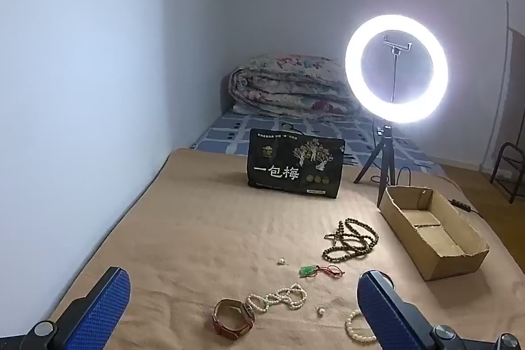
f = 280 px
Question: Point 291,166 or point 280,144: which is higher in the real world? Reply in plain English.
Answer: The one that's higher is point 280,144.

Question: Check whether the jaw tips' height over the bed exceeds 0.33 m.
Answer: Nope.

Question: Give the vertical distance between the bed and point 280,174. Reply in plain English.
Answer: Relative to the bed, the height of point 280,174 is 0.039 m.

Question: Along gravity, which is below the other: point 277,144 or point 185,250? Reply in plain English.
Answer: Of point 277,144 and point 185,250, point 185,250 is lower.

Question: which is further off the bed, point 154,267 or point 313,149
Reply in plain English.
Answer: Of point 154,267 and point 313,149, point 313,149 is higher.

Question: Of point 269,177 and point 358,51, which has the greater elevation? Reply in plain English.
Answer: Of point 269,177 and point 358,51, point 358,51 is higher.

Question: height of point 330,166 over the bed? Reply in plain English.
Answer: Measured up from the bed, point 330,166 is at 0.077 m.

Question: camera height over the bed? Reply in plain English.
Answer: The lens's height over the bed is 0.348 m.

